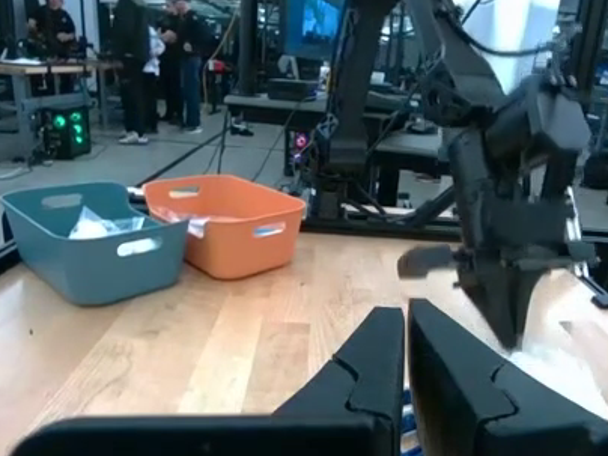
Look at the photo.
1. Identify whichever of point (586, 273) and point (503, 199) lies farther from the camera.
point (586, 273)
2. Identify whichever of point (20, 56) and point (339, 384) lies farther from the camera.
point (20, 56)
3. Identify whichever of point (456, 133) and point (470, 408) lies farther from the camera.
point (456, 133)
4. How far is point (91, 161) from where the picture was taken? (Unit: inches)
151
5. Can you estimate how far point (91, 161) is from point (470, 408)? (Unit: inches)
163
